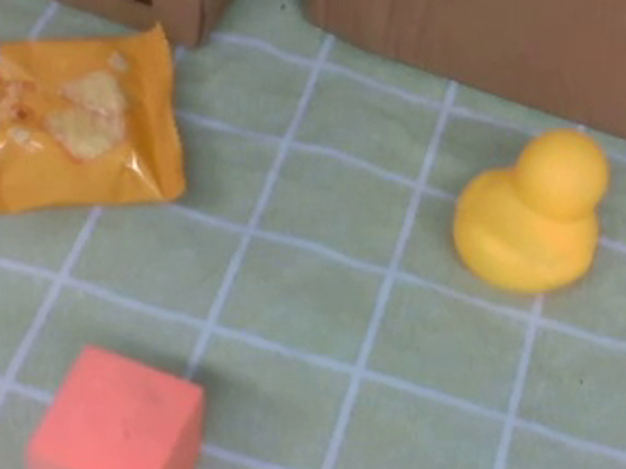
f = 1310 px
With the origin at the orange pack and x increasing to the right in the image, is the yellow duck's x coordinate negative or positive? Positive
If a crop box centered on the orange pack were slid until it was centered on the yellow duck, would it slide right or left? Right
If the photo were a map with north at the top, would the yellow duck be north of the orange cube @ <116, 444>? Yes
